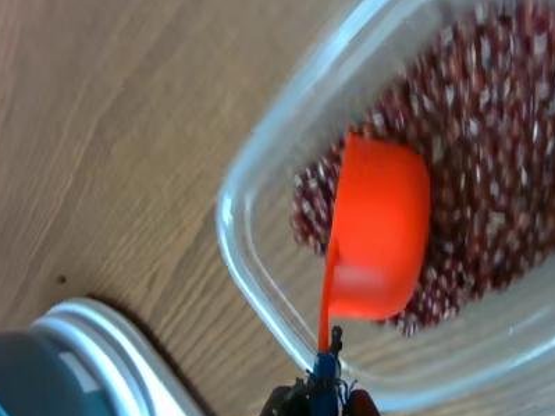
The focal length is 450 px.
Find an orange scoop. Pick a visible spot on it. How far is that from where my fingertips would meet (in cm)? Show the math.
Where the fingertips would meet: at (334, 412), depth ≈ 9.5 cm
Orange scoop: at (381, 212), depth ≈ 15.3 cm
Forward = object depth - fingertip depth = 15.3 - 9.5 = 5.8 cm
Right of the fingertips ≈ 1.6 cm
Down from the fingertips ≈ -4.7 cm
Straight-line distance = sqrt(forward^2 + right^2 + down^2) = sqrt(5.8^2 + 1.6^2 + (-4.7)^2) = 7.6 cm
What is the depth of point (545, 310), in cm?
20.6
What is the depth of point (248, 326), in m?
0.298
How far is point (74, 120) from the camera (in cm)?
31.5
